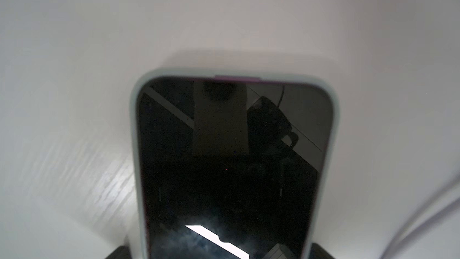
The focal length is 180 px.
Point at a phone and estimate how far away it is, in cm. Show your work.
Pixel: (226, 232)
Opposite edges: (136, 186), (320, 188)
Apparent size = √((320 - 136)² + (188 - 186)²) = 184 px
Physical size ≈ 8.5 cm
Depth = focal length · physical size / apparent size = 180 · 8.5 / 184 = 8.3 cm
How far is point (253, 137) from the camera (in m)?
0.078
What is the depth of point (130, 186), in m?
0.087
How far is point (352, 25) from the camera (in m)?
0.067
